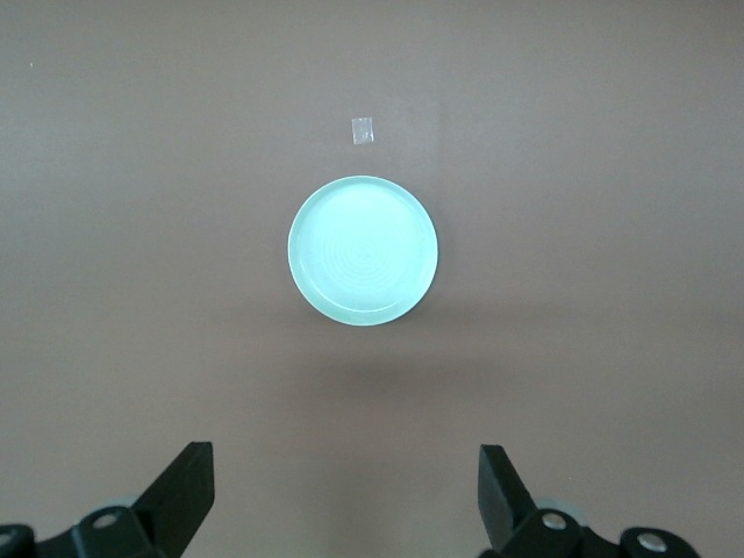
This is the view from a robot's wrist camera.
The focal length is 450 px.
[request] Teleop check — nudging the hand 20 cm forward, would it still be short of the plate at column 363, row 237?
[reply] Yep
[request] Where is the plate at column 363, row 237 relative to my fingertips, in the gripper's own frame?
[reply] Left 0.6 cm / up 8.5 cm / forward 40.8 cm
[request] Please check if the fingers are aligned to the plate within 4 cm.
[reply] Nope
